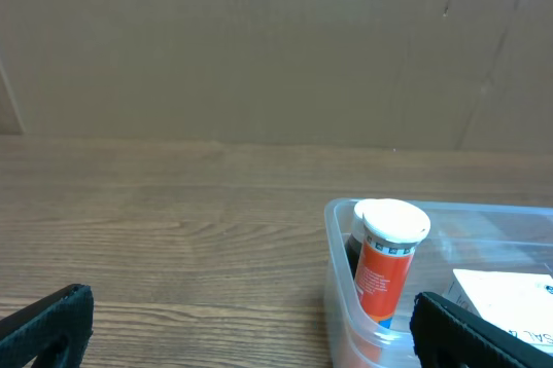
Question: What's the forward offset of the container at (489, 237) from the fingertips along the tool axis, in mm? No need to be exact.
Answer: 160

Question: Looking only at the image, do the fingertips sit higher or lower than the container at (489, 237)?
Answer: lower

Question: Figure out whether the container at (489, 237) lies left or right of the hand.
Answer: right

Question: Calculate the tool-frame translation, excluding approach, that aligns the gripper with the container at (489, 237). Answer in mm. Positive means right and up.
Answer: [200, -89]

